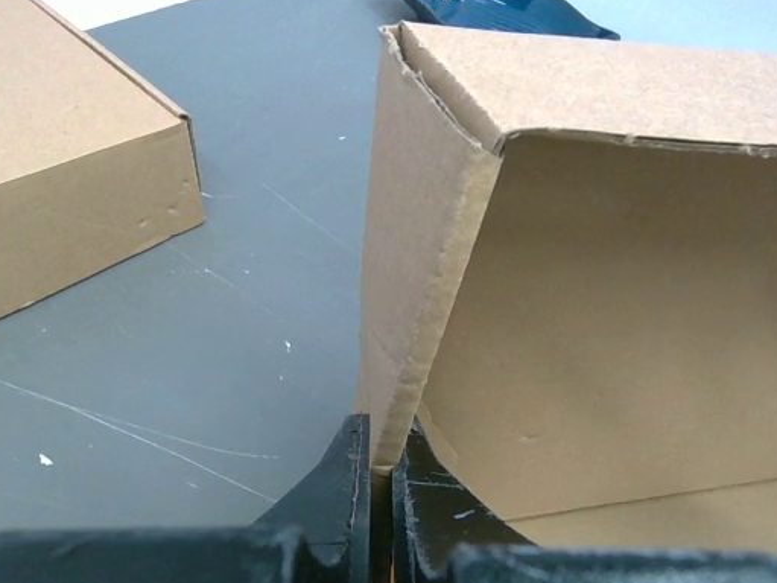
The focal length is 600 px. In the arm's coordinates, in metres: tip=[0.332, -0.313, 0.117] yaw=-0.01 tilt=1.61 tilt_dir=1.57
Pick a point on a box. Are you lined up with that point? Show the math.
Box: pixel (40, 166)
Where the gripper would land if lowered vertically: (384, 427)
Gap right in the picture ≈ -0.146 m
Gap up in the picture ≈ 0.140 m
Picture right, in the arm's axes = (cos(yaw), sin(yaw)) = (cos(-0.01), sin(-0.01)) = (1.000, -0.010)
Picture up, in the arm's axes = (-sin(yaw), cos(yaw)) = (0.010, 1.000)
Move = gap right * picture right + gap up * picture up = -0.146 * (1.000, -0.010) + 0.140 * (0.010, 1.000) = (-0.145, 0.141) m
Goal = tip + move = (0.332, -0.313) + (-0.145, 0.141) = (0.187, -0.172) m
Distance to move = sqrt((-0.145)^2 + 0.141^2) = 0.202 m
Lined up (within 0.02 m)? 0.202 >= 0.02, so no
